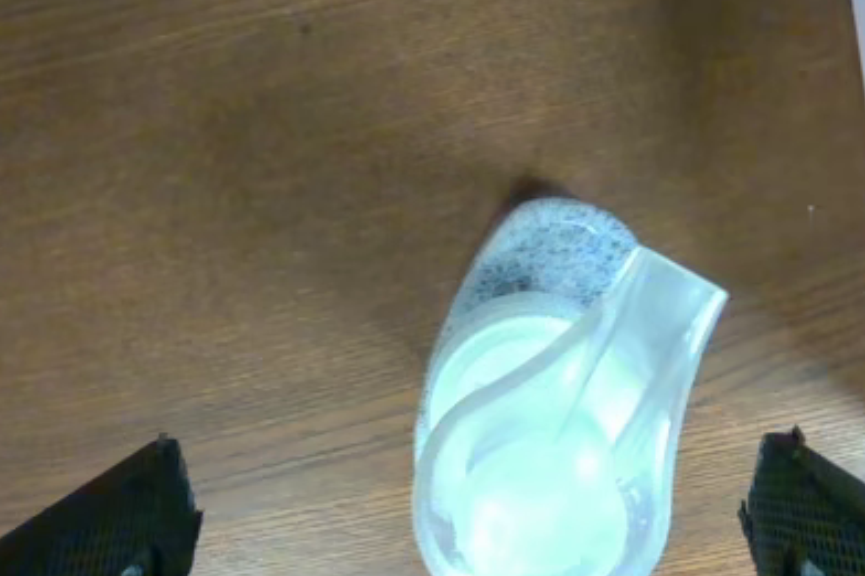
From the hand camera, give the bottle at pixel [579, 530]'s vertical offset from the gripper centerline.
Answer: Down by 0.008 m
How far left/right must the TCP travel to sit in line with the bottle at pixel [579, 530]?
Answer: Right by 0.015 m
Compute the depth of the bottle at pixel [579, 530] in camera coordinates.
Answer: 0.097 m
